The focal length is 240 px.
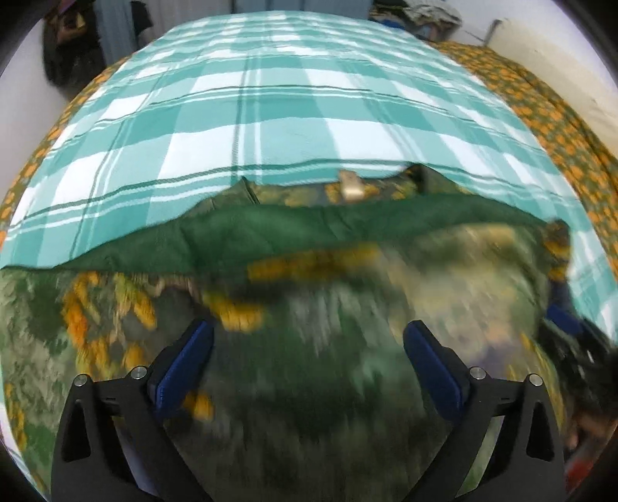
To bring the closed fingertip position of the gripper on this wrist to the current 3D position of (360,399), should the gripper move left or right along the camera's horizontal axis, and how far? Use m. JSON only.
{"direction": "right", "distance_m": 0.024}

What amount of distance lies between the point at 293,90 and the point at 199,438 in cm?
34.9

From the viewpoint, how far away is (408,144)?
229mm

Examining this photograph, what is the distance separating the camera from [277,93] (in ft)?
0.816

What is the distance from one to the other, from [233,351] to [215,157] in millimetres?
169

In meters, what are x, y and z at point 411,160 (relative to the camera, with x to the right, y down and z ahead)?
(0.109, -0.100, 0.216)

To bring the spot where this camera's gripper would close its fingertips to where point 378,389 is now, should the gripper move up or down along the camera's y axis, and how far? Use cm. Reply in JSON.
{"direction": "down", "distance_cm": 2.5}

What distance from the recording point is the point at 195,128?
20.7 cm

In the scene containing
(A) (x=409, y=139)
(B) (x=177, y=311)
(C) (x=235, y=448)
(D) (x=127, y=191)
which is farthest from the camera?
(A) (x=409, y=139)

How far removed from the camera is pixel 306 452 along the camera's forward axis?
0.250 feet

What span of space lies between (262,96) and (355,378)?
0.301 metres

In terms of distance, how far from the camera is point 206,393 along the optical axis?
84mm

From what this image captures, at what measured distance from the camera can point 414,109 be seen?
278 mm

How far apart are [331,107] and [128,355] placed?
0.299 meters

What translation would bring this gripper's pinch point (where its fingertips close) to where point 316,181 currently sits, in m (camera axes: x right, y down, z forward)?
(0.008, -0.096, 0.056)

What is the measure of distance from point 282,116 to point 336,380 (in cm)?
24.8

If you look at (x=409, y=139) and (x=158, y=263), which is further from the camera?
(x=409, y=139)

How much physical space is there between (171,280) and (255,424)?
7.9 centimetres

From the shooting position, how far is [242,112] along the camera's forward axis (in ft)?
0.734

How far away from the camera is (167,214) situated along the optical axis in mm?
162

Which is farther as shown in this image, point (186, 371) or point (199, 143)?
point (199, 143)

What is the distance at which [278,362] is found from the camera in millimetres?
95

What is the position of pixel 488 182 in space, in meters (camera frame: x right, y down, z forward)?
(0.234, -0.095, 0.230)

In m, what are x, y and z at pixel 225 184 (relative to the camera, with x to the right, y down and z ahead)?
(-0.065, -0.058, 0.178)

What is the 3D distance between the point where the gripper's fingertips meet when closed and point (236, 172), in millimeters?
131

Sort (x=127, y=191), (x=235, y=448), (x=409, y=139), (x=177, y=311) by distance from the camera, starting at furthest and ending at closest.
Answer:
(x=409, y=139)
(x=127, y=191)
(x=177, y=311)
(x=235, y=448)

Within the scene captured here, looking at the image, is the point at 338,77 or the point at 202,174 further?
the point at 338,77
